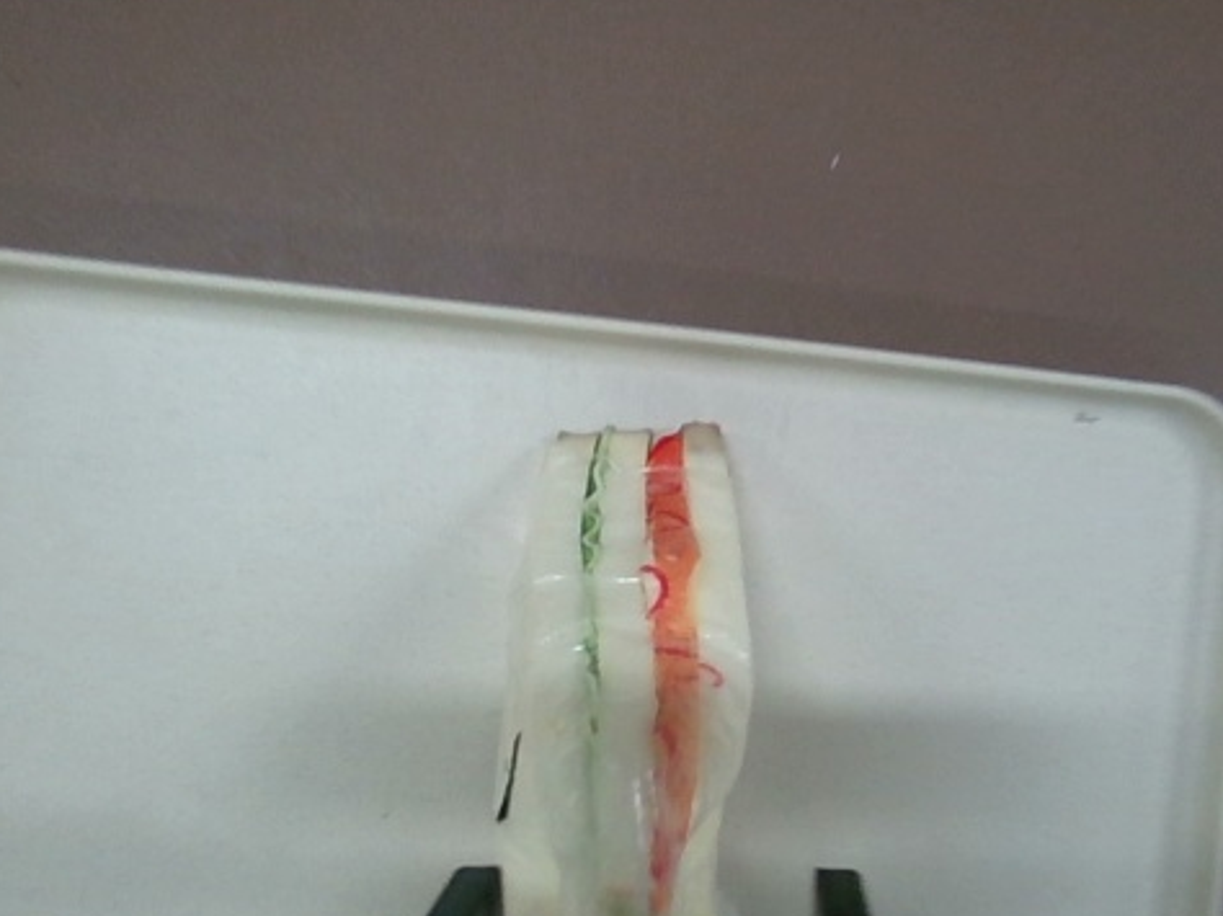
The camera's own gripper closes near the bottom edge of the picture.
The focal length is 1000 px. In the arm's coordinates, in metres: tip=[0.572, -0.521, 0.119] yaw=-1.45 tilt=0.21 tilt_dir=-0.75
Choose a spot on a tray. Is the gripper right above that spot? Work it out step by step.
Tray: pixel (215, 607)
Where the gripper would land: (642, 839)
Offset right in the image ≈ -0.105 m
Offset up in the image ≈ 0.047 m
Image right, in the arm's axes = (cos(yaw), sin(yaw)) = (cos(-1.45), sin(-1.45)) = (0.121, -0.993)
Image up, in the arm's axes = (-sin(yaw), cos(yaw)) = (0.993, 0.121)
Move = offset right · image right + offset up · image up = -0.105 · (0.121, -0.993) + 0.047 · (0.993, 0.121) = (0.034, 0.110) m
Target = tip + move = (0.572, -0.521) + (0.034, 0.110) = (0.606, -0.411) m
Distance to move = √(0.034² + 0.110²) = 0.115 m
Lined up (within 0.02 m)? 0.115 ≥ 0.02, so no
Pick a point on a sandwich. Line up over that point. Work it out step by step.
Sandwich: pixel (628, 710)
Where the gripper would land: (642, 839)
Offset right in the image ≈ -0.003 m
Offset up in the image ≈ 0.028 m
Image right, in the arm's axes = (cos(yaw), sin(yaw)) = (cos(-1.45), sin(-1.45)) = (0.121, -0.993)
Image up, in the arm's axes = (-sin(yaw), cos(yaw)) = (0.993, 0.121)
Move = offset right · image right + offset up · image up = -0.003 · (0.121, -0.993) + 0.028 · (0.993, 0.121) = (0.027, 0.006) m
Target = tip + move = (0.572, -0.521) + (0.027, 0.006) = (0.599, -0.515) m
Distance to move = √(0.027² + 0.006²) = 0.028 m
Already lined up (within 0.02 m)? 0.028 ≥ 0.02, so no
